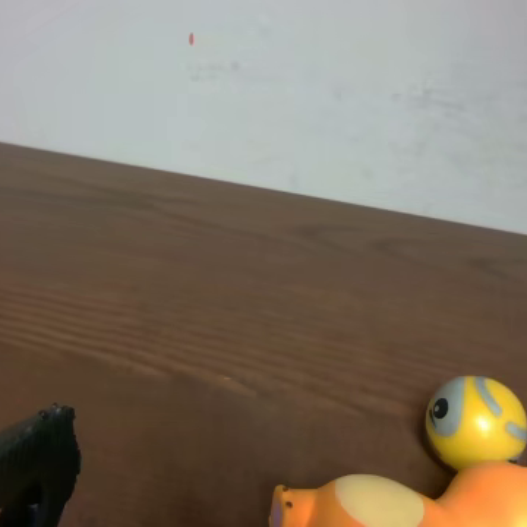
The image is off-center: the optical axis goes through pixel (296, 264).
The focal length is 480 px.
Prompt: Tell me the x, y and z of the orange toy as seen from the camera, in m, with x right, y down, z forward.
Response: (0.086, 0.106, 0.213)

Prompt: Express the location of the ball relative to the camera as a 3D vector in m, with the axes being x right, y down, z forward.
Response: (0.099, 0.086, 0.264)

